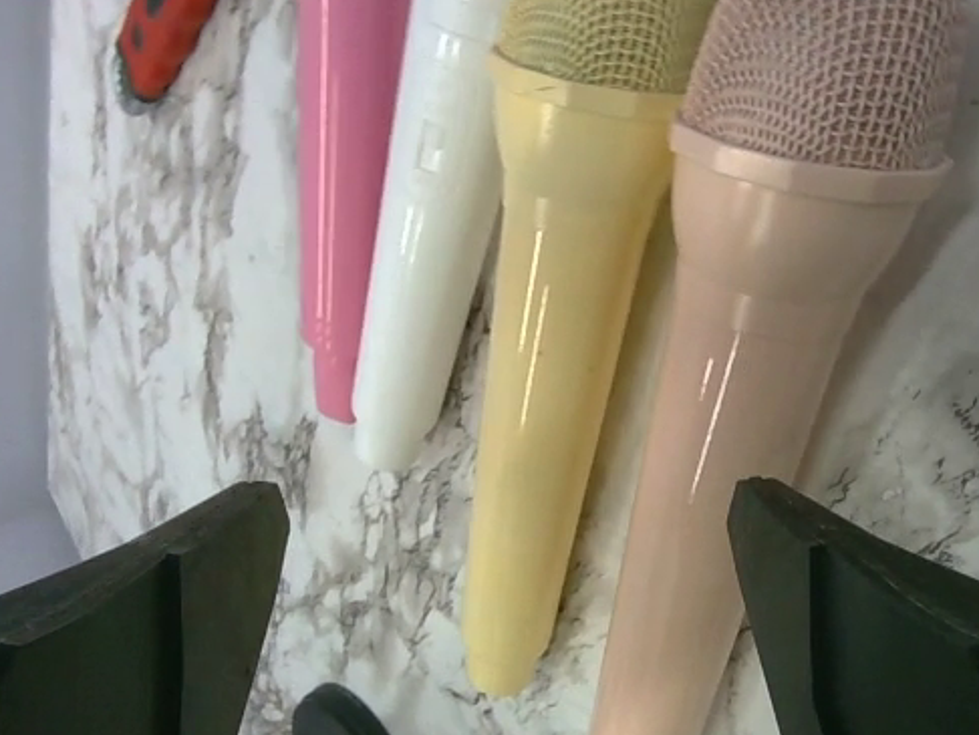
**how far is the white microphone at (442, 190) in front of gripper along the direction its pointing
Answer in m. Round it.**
0.10 m

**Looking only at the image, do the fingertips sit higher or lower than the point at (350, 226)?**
lower

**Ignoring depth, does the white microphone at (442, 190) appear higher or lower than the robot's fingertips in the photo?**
higher

